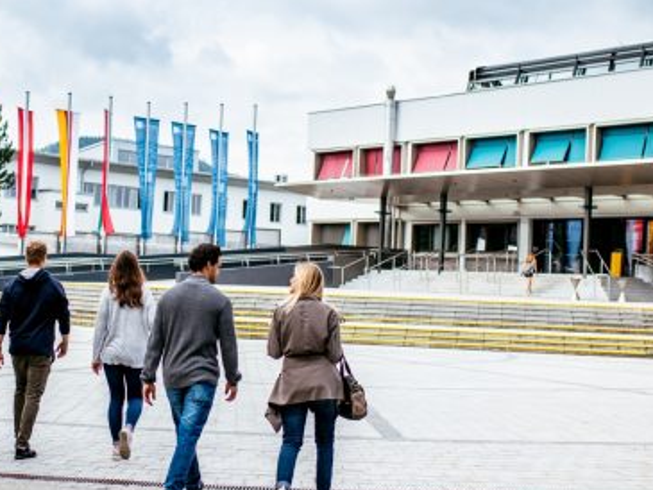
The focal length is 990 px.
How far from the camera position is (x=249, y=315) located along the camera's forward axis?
24.6 meters

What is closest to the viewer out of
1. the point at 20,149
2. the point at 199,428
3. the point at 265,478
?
the point at 199,428

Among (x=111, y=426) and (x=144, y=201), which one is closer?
(x=111, y=426)

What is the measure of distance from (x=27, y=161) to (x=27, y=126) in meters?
1.35

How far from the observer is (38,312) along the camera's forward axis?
779 cm

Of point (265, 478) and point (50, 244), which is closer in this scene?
point (265, 478)

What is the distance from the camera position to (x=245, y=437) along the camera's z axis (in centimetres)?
947

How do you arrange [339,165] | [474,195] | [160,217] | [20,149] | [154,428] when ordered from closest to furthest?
[154,428]
[20,149]
[474,195]
[339,165]
[160,217]

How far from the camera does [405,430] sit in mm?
10262

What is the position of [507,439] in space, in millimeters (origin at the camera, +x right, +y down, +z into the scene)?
(1768, 1912, 9989)

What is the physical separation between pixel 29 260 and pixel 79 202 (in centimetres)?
5233

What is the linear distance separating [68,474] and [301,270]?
241 centimetres

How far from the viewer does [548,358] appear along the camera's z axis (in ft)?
67.6

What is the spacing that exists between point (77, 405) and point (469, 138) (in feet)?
122

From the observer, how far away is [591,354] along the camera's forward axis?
2214 centimetres

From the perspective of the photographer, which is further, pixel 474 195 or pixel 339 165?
pixel 339 165

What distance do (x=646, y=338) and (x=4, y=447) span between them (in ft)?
56.0

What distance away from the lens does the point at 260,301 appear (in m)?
25.9

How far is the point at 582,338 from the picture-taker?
22.6m

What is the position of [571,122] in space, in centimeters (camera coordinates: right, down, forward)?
(1025, -516, 4296)

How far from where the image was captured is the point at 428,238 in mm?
50705

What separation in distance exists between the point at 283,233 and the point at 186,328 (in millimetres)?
64556

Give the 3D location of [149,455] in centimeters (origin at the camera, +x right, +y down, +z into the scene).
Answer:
(-150, 178, 830)
